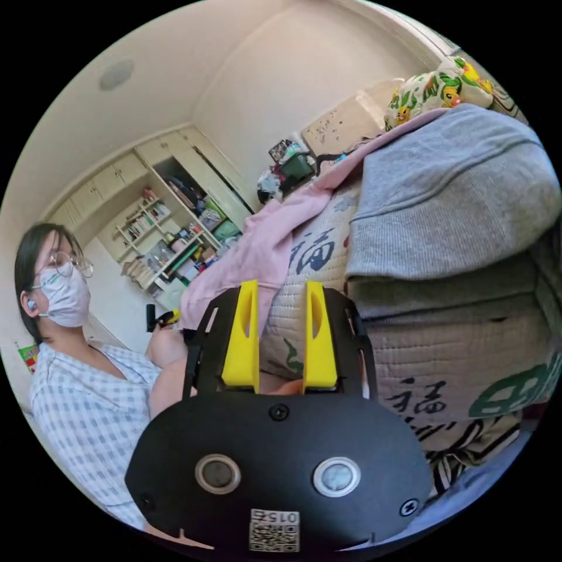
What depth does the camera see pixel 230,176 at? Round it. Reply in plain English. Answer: The camera depth at pixel 230,176 is 2.5 m.
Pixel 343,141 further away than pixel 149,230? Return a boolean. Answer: false
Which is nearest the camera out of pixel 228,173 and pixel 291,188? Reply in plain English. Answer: Comparing pixel 228,173 with pixel 291,188, the nearer to the camera is pixel 291,188.
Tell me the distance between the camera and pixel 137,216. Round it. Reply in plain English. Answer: In this image, the depth of pixel 137,216 is roughly 1.9 m.
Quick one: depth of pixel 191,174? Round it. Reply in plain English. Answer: The distance between the lens and pixel 191,174 is 2.1 m.
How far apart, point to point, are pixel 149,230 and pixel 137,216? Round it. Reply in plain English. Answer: Measured point to point, pixel 149,230 and pixel 137,216 are 0.3 m apart.
